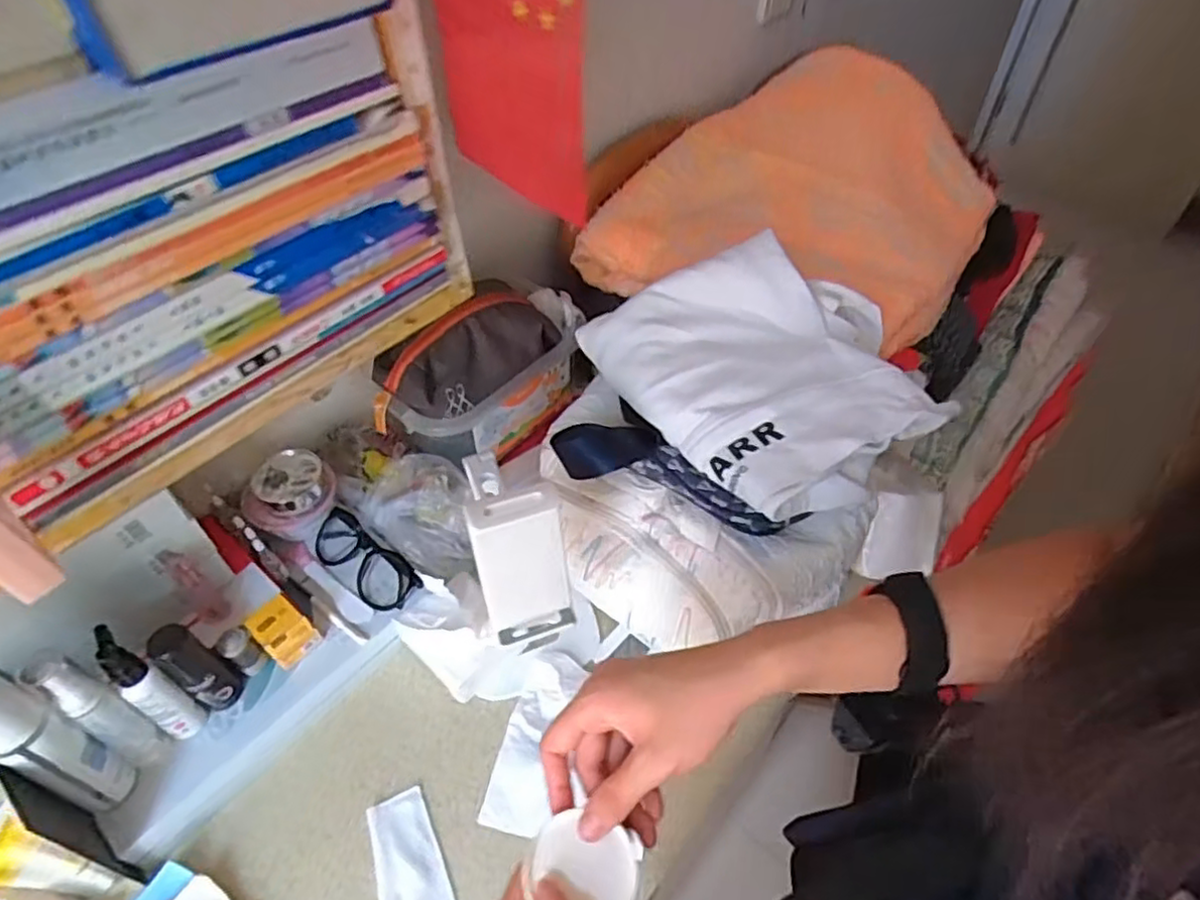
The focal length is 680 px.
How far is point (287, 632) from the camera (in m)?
0.60
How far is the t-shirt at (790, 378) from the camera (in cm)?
60.0
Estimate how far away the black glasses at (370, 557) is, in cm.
69.0
